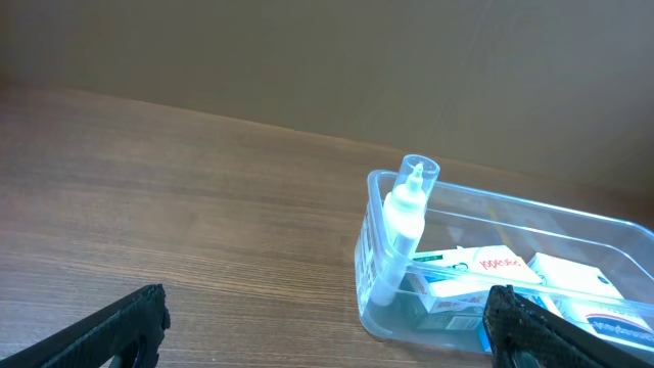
Query: Move the jaws to point at the white Hansaplast box at [614, 323]: how far each way? I need it in centimeters.
Result: 26.5 cm right, then 17.6 cm down.
Query: Measured only along the gripper's pointing direction, how far away from the fingertips is the white Hansaplast box at [614, 323]? I need it in centimeters.
Result: Approximately 14.6 cm.
